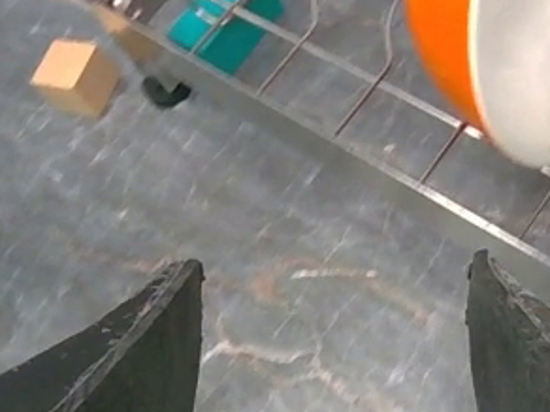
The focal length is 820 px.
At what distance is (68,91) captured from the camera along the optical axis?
379mm

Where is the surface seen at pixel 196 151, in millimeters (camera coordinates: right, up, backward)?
(-34, 24, -367)

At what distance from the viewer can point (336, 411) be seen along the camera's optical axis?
29.3 cm

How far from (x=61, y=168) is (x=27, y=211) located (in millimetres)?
25

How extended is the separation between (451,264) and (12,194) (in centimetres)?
20.7

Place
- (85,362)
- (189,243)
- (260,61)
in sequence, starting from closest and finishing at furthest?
1. (85,362)
2. (189,243)
3. (260,61)

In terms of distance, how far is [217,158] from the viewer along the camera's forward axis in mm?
362

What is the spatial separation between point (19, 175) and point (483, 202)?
0.22 m

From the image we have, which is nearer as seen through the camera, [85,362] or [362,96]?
[85,362]

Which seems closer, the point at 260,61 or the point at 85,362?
the point at 85,362

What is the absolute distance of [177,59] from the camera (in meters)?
0.31

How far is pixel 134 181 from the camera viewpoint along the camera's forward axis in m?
0.37

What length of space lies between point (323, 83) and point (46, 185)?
13.6cm

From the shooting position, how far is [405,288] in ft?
1.00

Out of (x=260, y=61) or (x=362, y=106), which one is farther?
(x=260, y=61)

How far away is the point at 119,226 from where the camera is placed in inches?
14.20

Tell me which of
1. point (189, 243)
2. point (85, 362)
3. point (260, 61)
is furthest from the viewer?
point (260, 61)

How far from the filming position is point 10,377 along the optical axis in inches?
3.79

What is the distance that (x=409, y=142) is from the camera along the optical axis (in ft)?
1.10

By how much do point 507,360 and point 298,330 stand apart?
20.6 cm

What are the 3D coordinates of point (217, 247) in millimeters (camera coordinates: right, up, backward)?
(-23, -17, -340)

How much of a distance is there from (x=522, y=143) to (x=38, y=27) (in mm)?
292

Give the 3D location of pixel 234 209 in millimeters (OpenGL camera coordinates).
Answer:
(-16, -1, -346)
